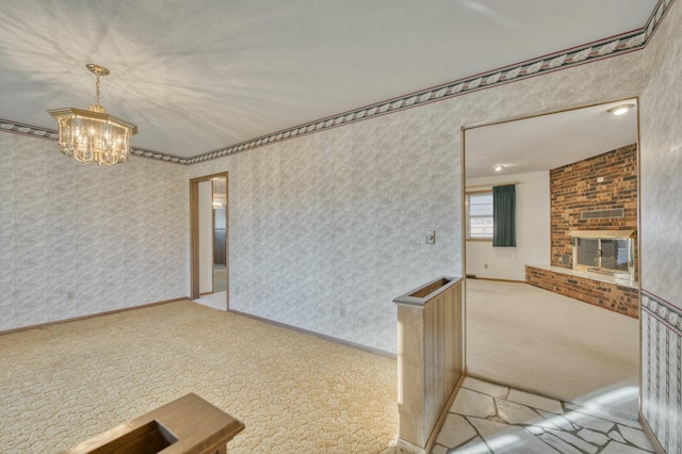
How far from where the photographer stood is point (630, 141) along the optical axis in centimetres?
452

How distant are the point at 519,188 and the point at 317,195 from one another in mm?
5648

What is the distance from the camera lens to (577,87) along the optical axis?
2.22m

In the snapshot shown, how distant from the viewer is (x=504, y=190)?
715 centimetres

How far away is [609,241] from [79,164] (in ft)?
27.6

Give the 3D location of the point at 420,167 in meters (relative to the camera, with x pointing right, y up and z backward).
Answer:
(0.76, 0.57, -2.89)

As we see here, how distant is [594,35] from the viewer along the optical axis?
205cm

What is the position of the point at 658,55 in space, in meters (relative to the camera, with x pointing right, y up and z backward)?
(1.90, 1.02, -1.80)

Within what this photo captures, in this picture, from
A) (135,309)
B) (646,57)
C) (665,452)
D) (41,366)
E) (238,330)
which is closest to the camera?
(665,452)

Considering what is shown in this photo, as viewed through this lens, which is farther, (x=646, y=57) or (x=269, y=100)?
(x=269, y=100)

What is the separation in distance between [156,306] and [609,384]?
5.78 meters

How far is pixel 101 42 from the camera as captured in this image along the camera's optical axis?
209 cm

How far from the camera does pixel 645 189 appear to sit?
1946 millimetres

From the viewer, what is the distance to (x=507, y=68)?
2.44m

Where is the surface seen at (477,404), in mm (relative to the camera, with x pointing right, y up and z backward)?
(1019, -1321, -2238)

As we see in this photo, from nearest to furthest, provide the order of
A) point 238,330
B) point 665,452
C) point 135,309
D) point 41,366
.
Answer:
point 665,452, point 41,366, point 238,330, point 135,309

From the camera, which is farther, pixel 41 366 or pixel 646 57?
pixel 41 366

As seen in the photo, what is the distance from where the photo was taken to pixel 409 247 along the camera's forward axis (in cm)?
295

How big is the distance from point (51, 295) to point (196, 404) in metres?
4.59

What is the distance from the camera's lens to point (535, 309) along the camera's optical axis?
4.78 meters

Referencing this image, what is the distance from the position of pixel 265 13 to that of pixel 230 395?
2.70m

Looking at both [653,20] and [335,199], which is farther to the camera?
[335,199]

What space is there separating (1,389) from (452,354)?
361 centimetres
